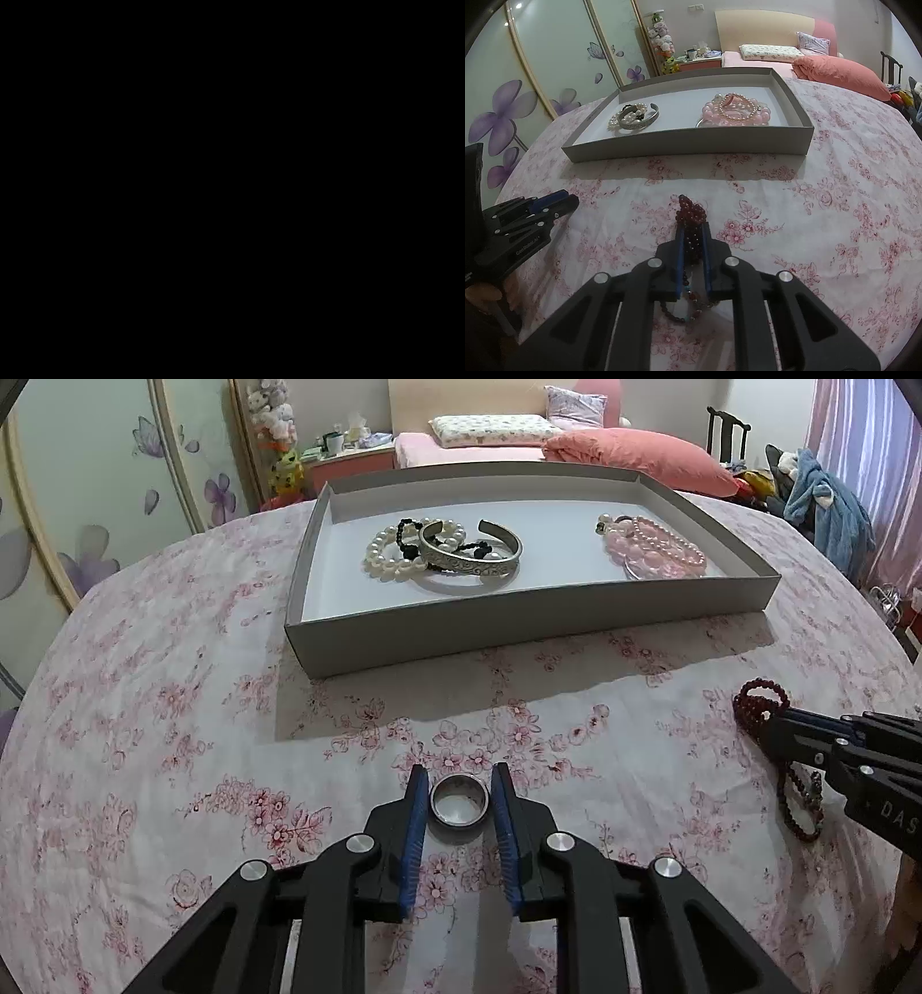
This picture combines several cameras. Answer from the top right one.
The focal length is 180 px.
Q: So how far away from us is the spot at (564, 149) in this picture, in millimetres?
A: 210 mm
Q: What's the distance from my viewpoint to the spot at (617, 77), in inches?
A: 50.4 in
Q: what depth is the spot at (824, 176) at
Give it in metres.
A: 0.134 m
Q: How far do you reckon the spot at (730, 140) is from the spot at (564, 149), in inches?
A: 9.3 in
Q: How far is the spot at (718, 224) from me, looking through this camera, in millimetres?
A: 131 mm
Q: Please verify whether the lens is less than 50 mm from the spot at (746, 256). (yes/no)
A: no
